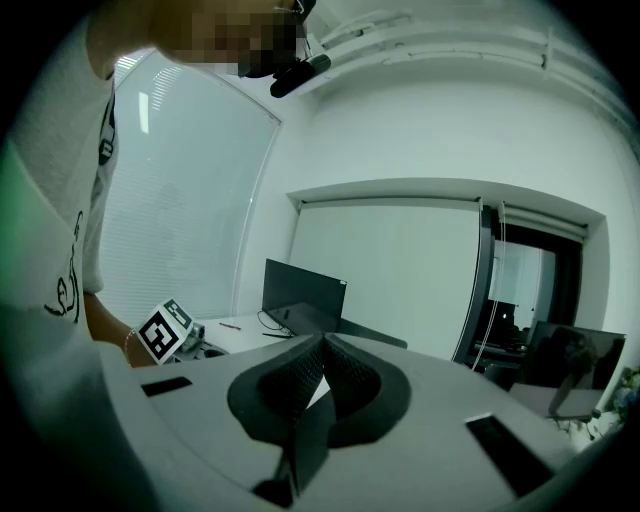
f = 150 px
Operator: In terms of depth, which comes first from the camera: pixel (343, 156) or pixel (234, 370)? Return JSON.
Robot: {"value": "pixel (234, 370)"}
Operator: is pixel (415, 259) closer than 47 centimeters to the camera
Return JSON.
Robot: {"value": false}
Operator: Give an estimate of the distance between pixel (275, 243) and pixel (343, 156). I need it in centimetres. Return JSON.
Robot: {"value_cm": 87.3}
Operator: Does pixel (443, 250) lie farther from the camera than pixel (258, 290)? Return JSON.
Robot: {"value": false}
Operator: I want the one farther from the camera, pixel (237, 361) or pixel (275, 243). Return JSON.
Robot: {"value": "pixel (275, 243)"}
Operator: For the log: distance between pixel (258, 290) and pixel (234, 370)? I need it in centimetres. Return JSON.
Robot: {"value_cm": 123.8}
